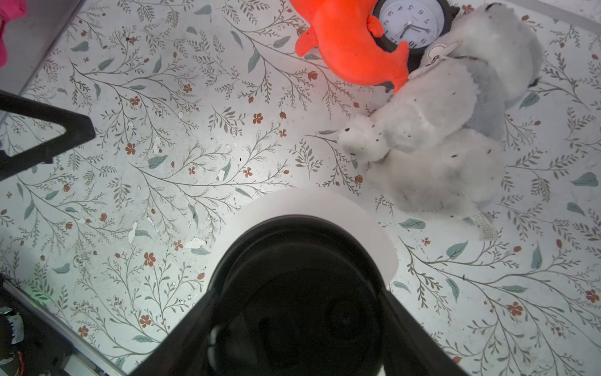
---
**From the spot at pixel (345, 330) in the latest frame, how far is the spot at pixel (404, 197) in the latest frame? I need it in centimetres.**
18.3 centimetres

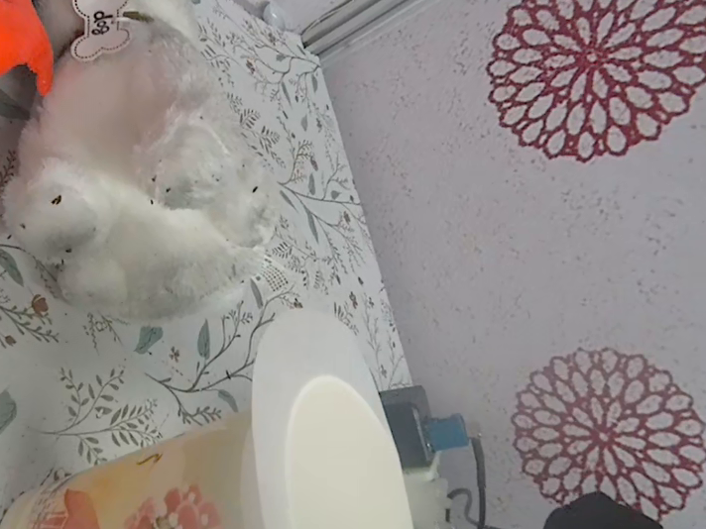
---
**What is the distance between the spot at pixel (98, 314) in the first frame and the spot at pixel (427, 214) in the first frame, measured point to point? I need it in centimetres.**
45.9 centimetres

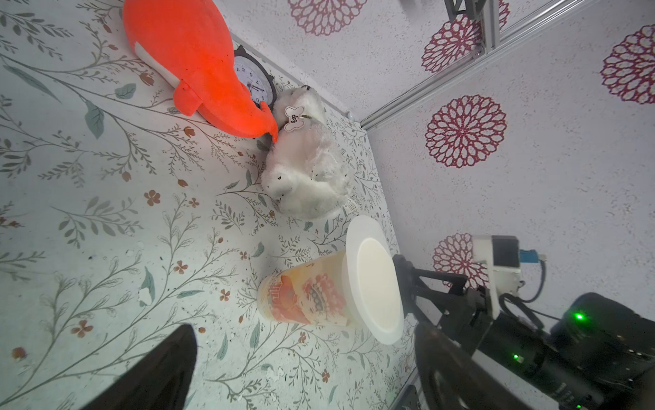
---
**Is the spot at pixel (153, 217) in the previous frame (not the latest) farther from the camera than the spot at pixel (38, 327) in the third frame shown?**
Yes

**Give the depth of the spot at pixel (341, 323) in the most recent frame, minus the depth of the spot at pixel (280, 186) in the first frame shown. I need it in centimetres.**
-6.4 centimetres

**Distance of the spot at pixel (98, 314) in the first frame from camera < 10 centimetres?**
No

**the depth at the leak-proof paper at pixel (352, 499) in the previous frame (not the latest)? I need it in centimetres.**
24.1 centimetres

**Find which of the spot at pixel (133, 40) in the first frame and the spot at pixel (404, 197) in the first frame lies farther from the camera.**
The spot at pixel (133, 40) in the first frame

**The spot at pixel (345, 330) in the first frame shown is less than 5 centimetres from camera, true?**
No

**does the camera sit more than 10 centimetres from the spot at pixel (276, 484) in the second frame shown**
Yes

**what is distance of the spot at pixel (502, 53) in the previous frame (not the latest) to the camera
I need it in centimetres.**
84.2 centimetres

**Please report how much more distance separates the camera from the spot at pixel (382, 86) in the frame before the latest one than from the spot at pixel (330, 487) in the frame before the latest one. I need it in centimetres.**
67.2 centimetres

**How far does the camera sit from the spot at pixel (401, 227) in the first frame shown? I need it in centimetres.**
29.0 centimetres

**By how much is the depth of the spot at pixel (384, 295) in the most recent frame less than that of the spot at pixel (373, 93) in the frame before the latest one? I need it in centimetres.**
66.5 centimetres

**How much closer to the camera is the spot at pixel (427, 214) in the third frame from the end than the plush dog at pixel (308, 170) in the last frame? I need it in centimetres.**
9.7 centimetres

